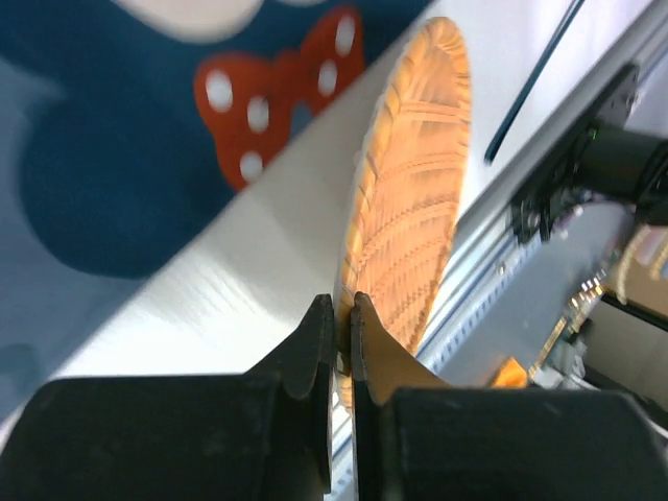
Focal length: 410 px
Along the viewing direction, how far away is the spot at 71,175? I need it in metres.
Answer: 0.12 metres.
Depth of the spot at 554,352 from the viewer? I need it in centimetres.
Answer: 75 centimetres.
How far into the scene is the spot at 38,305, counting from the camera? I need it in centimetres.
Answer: 13 centimetres.
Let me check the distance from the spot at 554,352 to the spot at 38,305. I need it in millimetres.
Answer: 818 millimetres.
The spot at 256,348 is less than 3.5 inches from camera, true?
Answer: No.
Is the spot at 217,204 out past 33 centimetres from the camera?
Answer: No.
